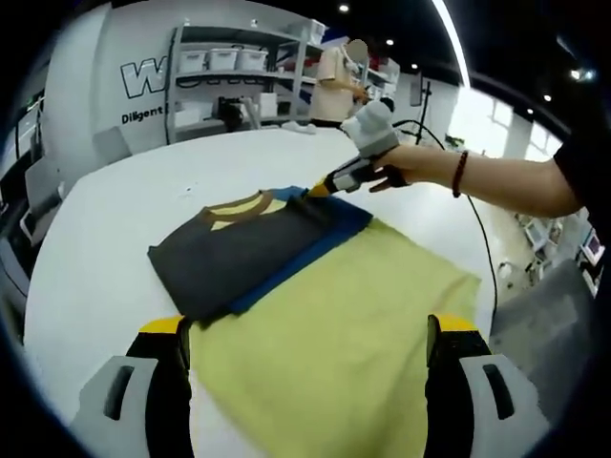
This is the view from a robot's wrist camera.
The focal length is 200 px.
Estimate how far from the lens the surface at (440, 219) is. Roughly 41.5 centimetres.
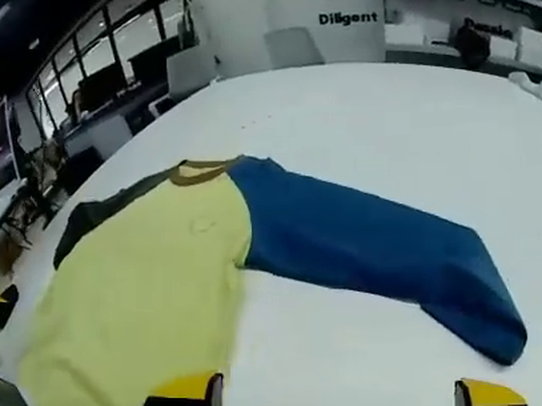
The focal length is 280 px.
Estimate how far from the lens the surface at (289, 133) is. Roughly 48.0 centimetres.
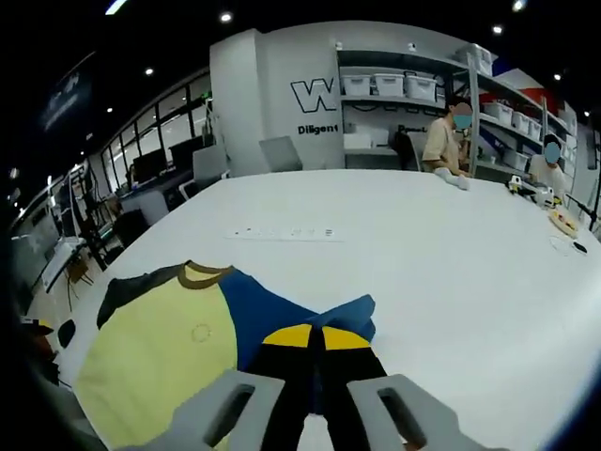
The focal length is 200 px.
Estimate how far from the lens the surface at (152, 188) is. Roughly 158.8 centimetres.
